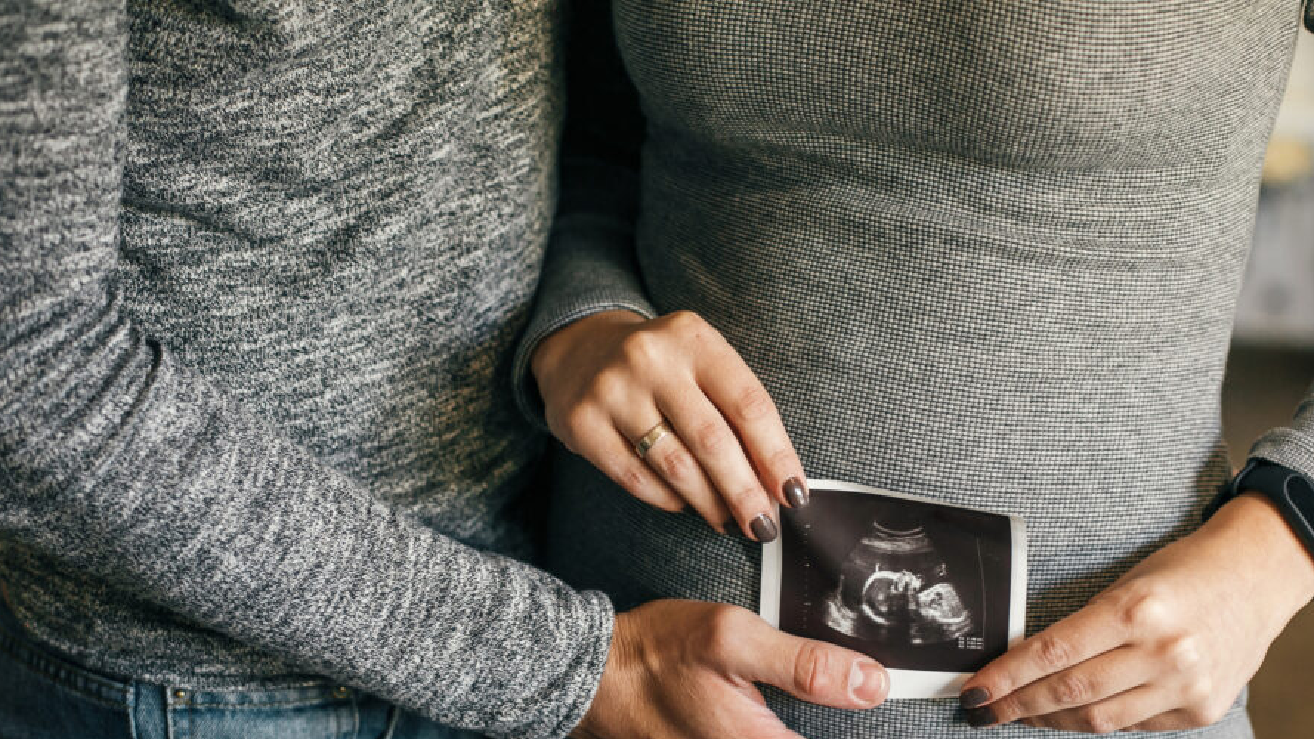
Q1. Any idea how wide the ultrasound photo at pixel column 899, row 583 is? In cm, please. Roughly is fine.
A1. 11 centimeters.

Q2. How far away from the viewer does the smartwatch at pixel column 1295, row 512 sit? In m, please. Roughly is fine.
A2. 0.63 meters.

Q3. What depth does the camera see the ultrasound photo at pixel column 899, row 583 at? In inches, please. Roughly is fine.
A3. 25 inches.

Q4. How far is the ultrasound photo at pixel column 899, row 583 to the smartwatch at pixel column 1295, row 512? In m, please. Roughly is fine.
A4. 0.16 meters.

